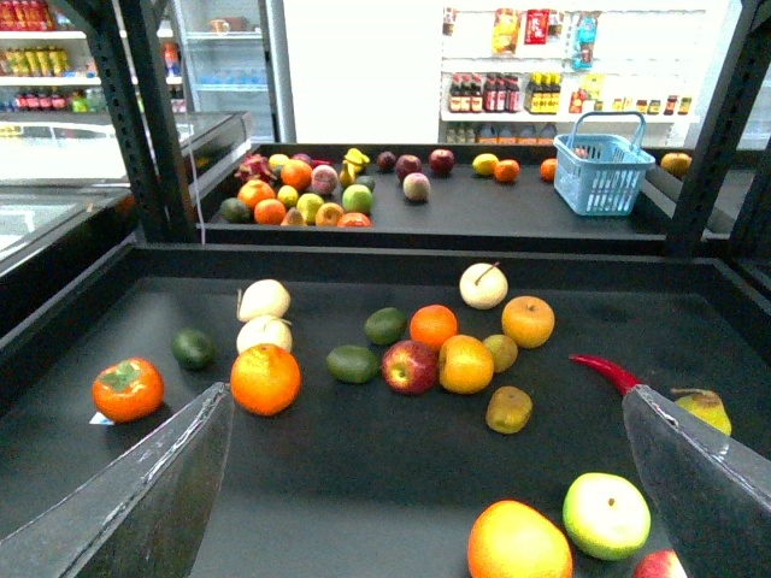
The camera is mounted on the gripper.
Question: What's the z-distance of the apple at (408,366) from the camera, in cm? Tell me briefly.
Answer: The camera is separated from the apple at (408,366) by 68.6cm.

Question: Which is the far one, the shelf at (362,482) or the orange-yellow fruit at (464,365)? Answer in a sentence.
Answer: Checking the shelf at (362,482) against the orange-yellow fruit at (464,365), the farther from the camera turns out to be the orange-yellow fruit.

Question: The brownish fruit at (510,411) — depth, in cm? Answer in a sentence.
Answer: The camera sees the brownish fruit at (510,411) at a depth of 63.3cm.

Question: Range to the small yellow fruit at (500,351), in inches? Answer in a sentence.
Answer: In camera coordinates, the small yellow fruit at (500,351) has a depth of 29.2in.

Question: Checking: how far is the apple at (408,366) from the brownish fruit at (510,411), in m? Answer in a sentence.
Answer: Measured in 3D, the distance from the apple at (408,366) to the brownish fruit at (510,411) is 0.150m.

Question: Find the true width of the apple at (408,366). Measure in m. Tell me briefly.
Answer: The true width of the apple at (408,366) is 0.081m.

